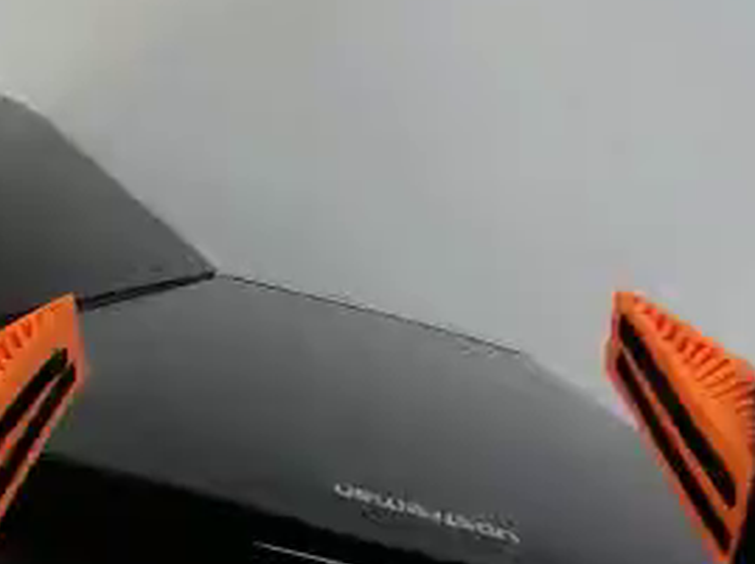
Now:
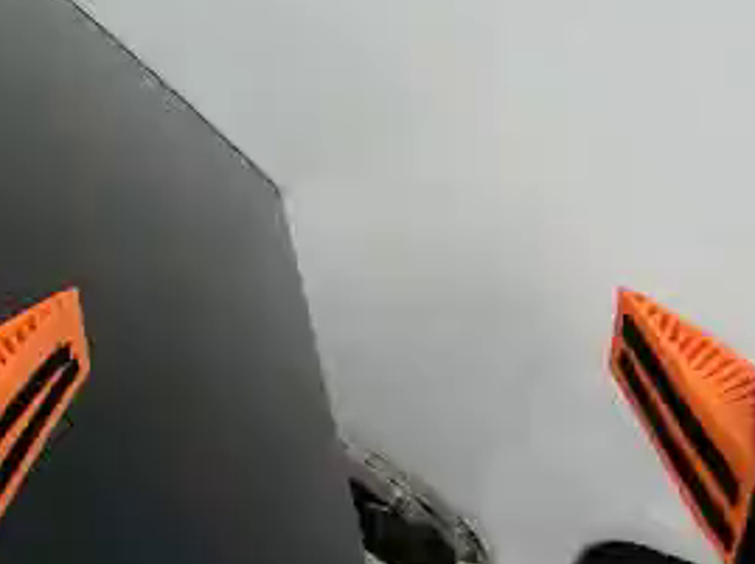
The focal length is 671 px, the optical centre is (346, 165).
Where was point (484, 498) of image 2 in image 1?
out of view
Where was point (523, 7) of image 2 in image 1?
[676, 293]
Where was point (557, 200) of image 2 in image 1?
hidden
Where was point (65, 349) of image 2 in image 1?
on the gripper
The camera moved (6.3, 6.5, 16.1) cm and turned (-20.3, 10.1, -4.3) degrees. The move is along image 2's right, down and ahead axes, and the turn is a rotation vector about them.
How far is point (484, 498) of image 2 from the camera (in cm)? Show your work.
Same point in image 1: out of view, so can't triangulate
Depth ≈ 107.9 cm
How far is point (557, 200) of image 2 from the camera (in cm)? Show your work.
Same point in image 1: hidden, so can't triangulate
Depth ≈ 98.0 cm
